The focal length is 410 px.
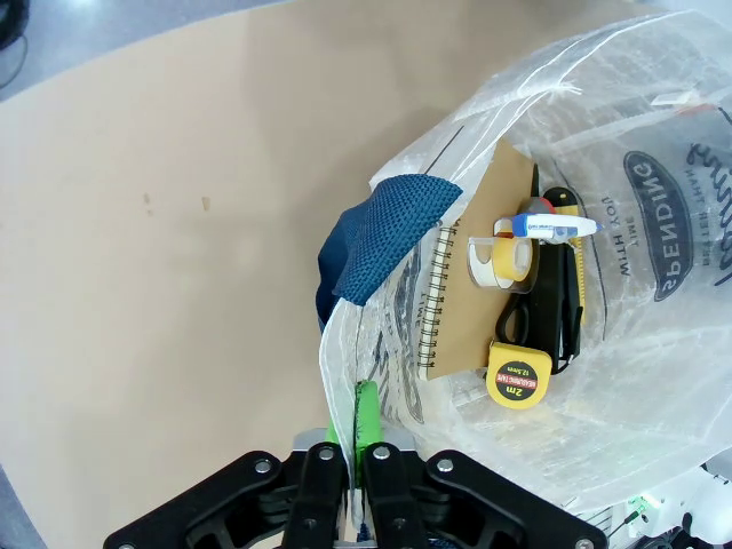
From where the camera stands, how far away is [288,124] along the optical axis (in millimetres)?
364

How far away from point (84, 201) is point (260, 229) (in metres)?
0.19

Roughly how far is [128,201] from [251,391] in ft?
0.73

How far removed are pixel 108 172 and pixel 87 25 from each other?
19.8 centimetres

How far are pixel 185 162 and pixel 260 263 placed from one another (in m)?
0.12

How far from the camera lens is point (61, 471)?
34.8 cm

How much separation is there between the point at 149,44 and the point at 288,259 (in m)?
0.28

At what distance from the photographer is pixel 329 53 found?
1.188 feet

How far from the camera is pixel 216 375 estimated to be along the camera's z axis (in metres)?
0.37

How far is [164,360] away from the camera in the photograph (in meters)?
0.36

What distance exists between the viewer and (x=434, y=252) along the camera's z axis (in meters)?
0.21

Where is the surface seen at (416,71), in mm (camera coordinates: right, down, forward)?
(43, -228, 375)

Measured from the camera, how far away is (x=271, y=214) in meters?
0.37

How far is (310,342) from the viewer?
38.5cm

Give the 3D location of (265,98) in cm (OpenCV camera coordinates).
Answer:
(-10.4, -19.1, 35.8)

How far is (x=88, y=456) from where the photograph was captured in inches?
13.95

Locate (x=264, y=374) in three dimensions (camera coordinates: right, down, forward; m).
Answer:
(-0.105, 0.074, 0.381)

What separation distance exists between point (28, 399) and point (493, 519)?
49.1cm
